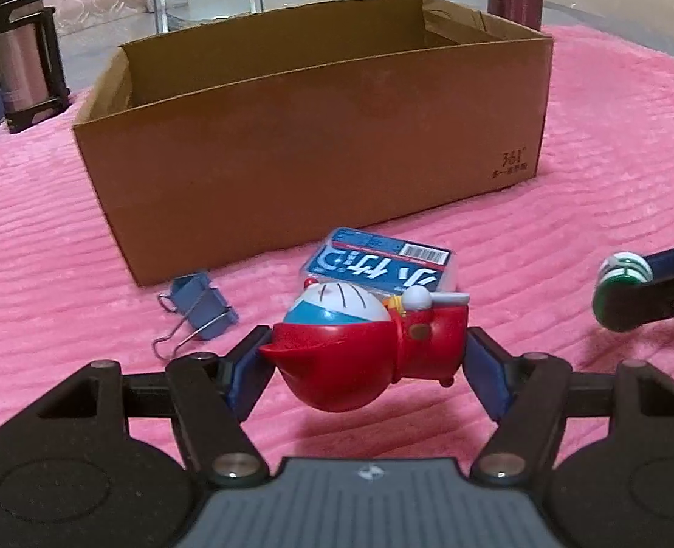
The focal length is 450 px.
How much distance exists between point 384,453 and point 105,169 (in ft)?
0.708

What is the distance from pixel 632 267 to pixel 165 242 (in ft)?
0.896

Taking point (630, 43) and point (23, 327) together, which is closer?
point (23, 327)

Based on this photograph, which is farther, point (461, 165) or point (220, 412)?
point (461, 165)

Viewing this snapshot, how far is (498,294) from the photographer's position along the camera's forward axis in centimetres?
27.2

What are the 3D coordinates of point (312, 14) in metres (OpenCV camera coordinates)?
(-0.028, -0.258, 0.403)

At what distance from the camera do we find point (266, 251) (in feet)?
1.032

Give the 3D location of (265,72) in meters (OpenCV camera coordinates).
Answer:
(-0.076, -0.204, 0.430)

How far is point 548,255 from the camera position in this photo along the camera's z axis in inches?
11.50

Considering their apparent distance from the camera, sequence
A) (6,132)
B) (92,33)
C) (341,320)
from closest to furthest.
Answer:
(341,320)
(6,132)
(92,33)

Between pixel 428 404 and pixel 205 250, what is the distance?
0.176 meters

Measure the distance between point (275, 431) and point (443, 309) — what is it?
0.113 m

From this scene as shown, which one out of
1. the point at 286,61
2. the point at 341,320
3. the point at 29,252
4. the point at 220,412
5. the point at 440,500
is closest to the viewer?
the point at 440,500

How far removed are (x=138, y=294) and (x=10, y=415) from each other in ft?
0.412

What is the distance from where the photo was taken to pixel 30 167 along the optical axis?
47.4 centimetres

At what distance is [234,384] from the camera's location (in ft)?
0.367

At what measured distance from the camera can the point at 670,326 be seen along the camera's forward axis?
8.97 inches

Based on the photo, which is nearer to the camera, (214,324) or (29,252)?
(214,324)

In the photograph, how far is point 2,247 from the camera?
347 mm

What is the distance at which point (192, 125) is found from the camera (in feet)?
0.786

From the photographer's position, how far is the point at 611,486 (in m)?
0.050

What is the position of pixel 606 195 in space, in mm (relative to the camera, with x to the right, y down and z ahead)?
(234, -64, 342)

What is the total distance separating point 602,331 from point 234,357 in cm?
21.8
